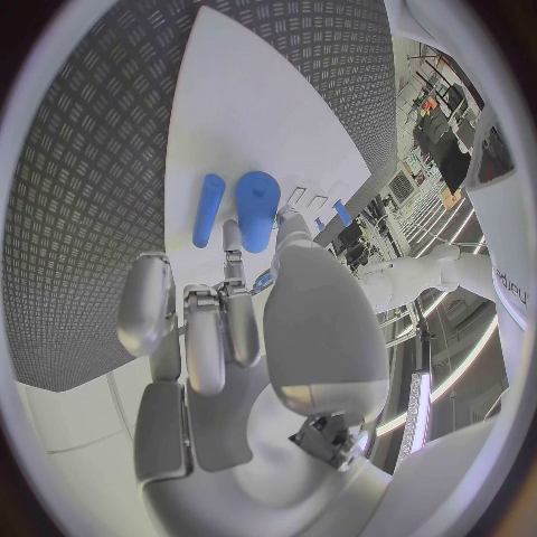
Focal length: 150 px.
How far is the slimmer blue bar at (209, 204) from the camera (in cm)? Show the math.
True size ≈ 4.8 cm
Opposite edges: (200, 248), (216, 174)
Apparent size = sqrt((216 - 200)^2 + (248 - 174)^2) = 76 px
Distance from the camera = focal length * true size / apparent size = 150 * 4.8 / 76 = 9.5 cm
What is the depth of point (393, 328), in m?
1.984
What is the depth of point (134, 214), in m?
0.075
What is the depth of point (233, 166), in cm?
9.4
